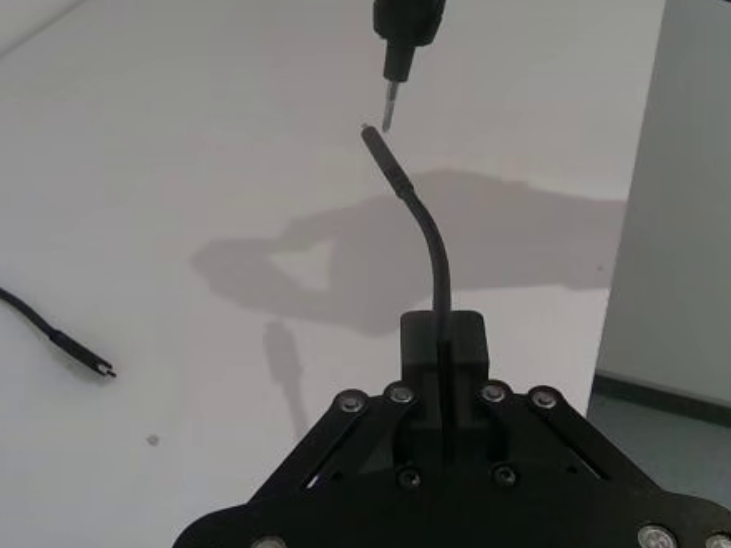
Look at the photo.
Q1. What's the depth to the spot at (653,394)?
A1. The spot at (653,394) sits about 1.153 metres away.

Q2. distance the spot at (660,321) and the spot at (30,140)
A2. roughly 0.871 metres

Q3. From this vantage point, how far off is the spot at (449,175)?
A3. About 0.393 metres.

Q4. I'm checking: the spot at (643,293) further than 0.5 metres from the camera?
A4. yes

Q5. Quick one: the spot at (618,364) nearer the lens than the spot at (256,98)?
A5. no

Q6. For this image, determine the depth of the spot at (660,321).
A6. Close to 0.979 metres.

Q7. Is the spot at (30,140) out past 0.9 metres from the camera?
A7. no

